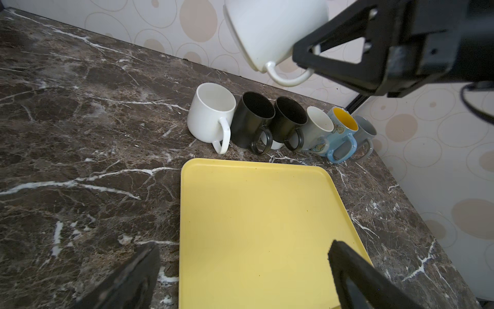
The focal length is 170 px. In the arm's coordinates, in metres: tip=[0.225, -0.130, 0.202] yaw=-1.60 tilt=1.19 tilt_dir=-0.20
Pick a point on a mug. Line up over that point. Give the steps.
Mug: pixel (273, 28)
Spot straight below the gripper: (187, 286)
Gap right in the image ≈ 0.005 m
Gap up in the image ≈ 0.159 m
Image right, in the arm's axes = (cos(yaw), sin(yaw)) = (cos(-1.60), sin(-1.60)) = (-0.029, -1.000)
Image up, in the arm's axes = (-sin(yaw), cos(yaw)) = (1.000, -0.029)
Move = gap right × image right + gap up × image up = 0.005 × (-0.029, -1.000) + 0.159 × (1.000, -0.029) = (0.159, -0.010) m
Goal = tip + move = (0.225, -0.130) + (0.159, -0.010) = (0.384, -0.140) m
Length of the move = √(0.159² + (-0.010)²) = 0.159 m
Already lined up (within 0.02 m)? 0.159 ≥ 0.02, so no
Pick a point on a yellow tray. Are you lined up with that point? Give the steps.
Yellow tray: pixel (254, 214)
Spot straight below the gripper: (187, 286)
Gap right in the image ≈ 0.104 m
Gap up in the image ≈ 0.107 m
Image right, in the arm's axes = (cos(yaw), sin(yaw)) = (cos(-1.60), sin(-1.60)) = (-0.029, -1.000)
Image up, in the arm's axes = (-sin(yaw), cos(yaw)) = (1.000, -0.029)
Move = gap right × image right + gap up × image up = 0.104 × (-0.029, -1.000) + 0.107 × (1.000, -0.029) = (0.104, -0.107) m
Goal = tip + move = (0.225, -0.130) + (0.104, -0.107) = (0.329, -0.237) m
Length of the move = √(0.104² + (-0.107)²) = 0.149 m
Lined up (within 0.02 m)? 0.149 ≥ 0.02, so no
